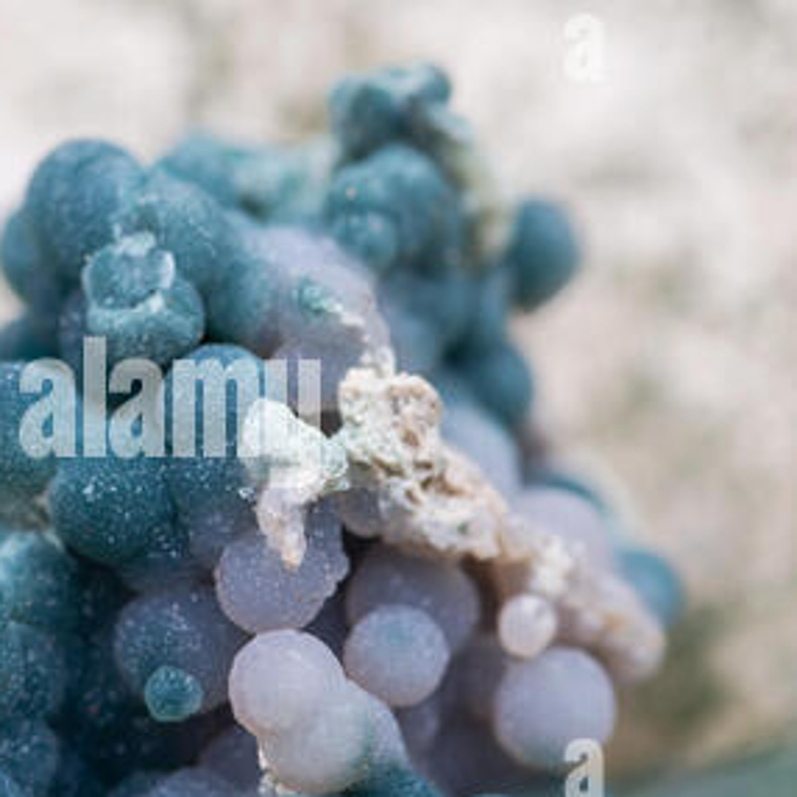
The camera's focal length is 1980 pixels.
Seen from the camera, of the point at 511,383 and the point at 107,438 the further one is the point at 511,383.
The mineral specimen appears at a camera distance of 11 centimeters.
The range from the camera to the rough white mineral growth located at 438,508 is 12 centimeters.
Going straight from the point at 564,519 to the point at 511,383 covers 2 centimeters.
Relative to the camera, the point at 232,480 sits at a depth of 11 centimeters.
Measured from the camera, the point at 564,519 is 13 centimeters away.
